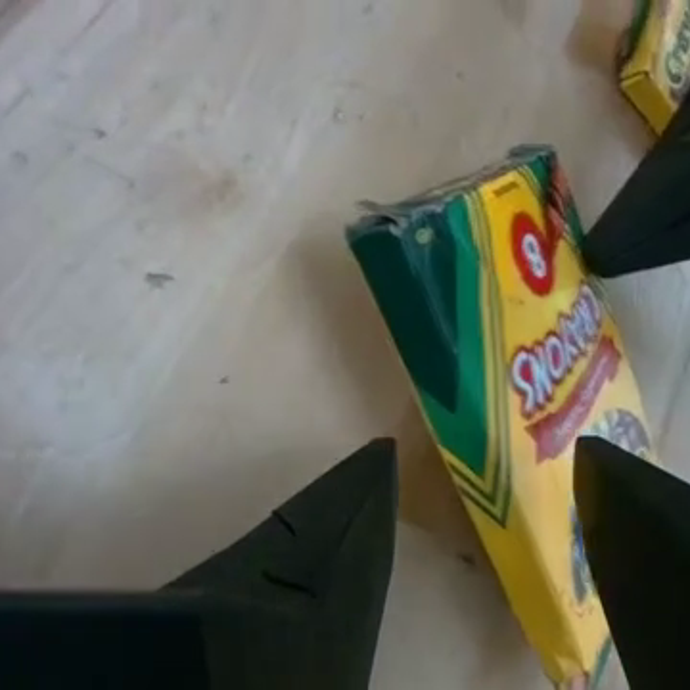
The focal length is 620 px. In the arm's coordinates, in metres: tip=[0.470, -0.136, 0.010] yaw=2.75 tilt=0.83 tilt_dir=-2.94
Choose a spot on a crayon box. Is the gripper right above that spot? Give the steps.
Crayon box: pixel (516, 365)
Spot straight below the gripper: (487, 458)
Offset right in the picture ~ 0.011 m
Offset up in the picture ~ 0.016 m
Picture right, in the arm's axes = (cos(yaw), sin(yaw)) = (cos(2.75), sin(2.75)) = (-0.924, 0.382)
Picture up, in the arm's axes = (-sin(yaw), cos(yaw)) = (-0.382, -0.924)
Move = offset right * picture right + offset up * picture up = 0.011 * (-0.924, 0.382) + 0.016 * (-0.382, -0.924) = (-0.016, -0.011) m
New position = tip + move = (0.470, -0.136) + (-0.016, -0.011) = (0.454, -0.147) m
Length of the move = sqrt((-0.016)**2 + (-0.011)**2) = 0.019 m
Lined up (within 0.02 m)? 0.019 < 0.02, so yes
